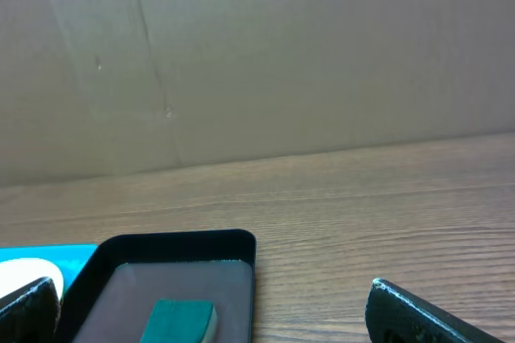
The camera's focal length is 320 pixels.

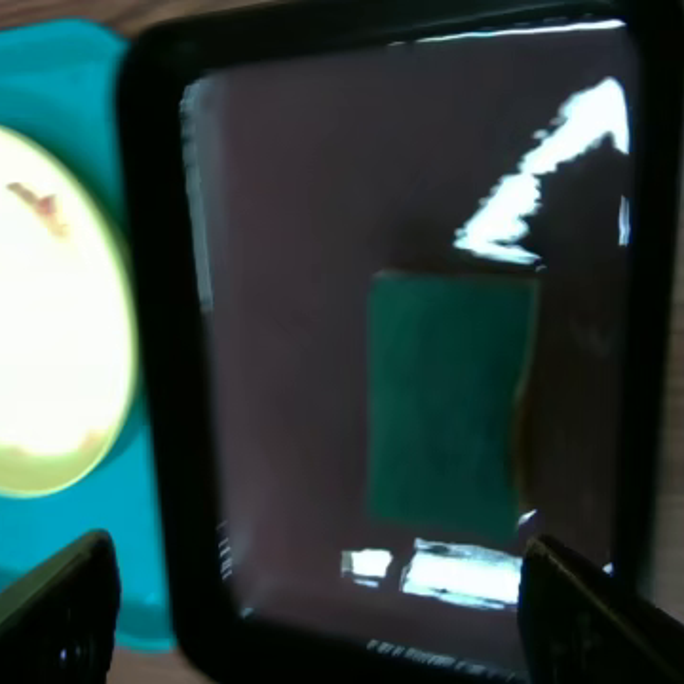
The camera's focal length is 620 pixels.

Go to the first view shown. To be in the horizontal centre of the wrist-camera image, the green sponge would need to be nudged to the right.
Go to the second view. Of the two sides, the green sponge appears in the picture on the right.
